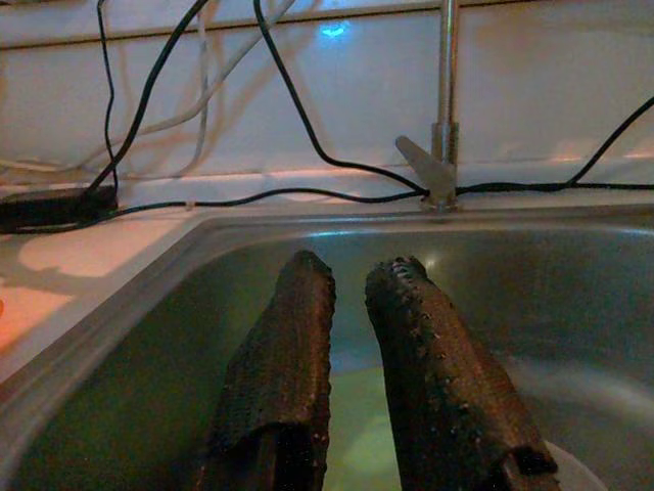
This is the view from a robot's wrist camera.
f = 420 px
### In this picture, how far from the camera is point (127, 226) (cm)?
The camera is 46 centimeters from point (127, 226).

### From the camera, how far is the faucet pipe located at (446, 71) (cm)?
Roughly 38 centimeters.

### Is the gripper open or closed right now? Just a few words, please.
Open, with a gap between the fingers

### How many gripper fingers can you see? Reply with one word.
Two

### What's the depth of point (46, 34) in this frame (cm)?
The depth is 44 centimeters.

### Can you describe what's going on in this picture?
Two dark, textured gripper fingers reach over a metal sink, with something pale lying in the bottom of it. Behind the sink, a metal faucet stands near a white wall, and black and white cables run across the area. A light-coloured counter is visible on the left.

